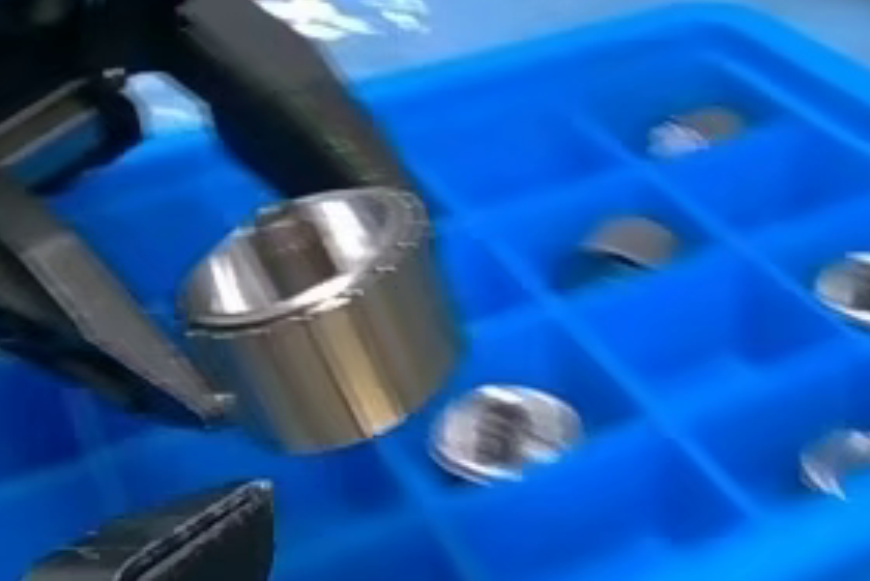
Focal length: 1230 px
* **gripper opening for the held roller:** 0.032 m
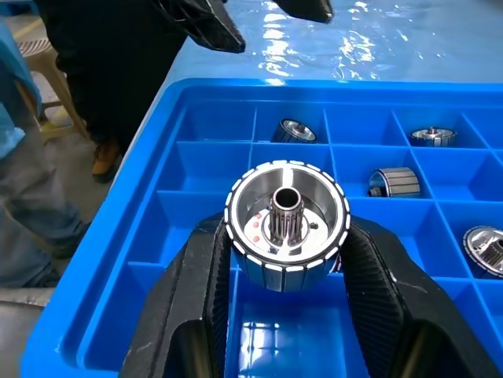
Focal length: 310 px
* **gripper opening for the metal roller:** 0.033 m
